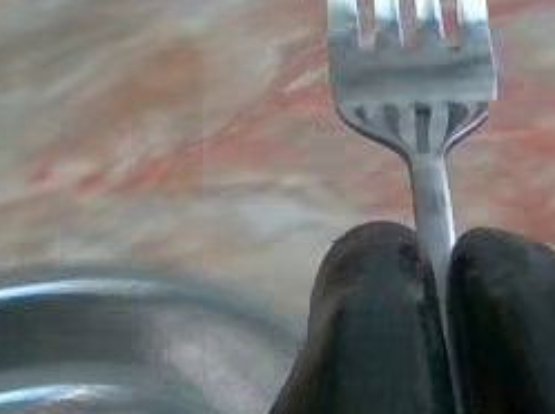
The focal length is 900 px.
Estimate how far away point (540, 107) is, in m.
0.38
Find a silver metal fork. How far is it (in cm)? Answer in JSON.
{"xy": [417, 90], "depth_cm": 12.8}
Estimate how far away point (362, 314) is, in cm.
7.6
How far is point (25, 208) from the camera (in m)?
0.34
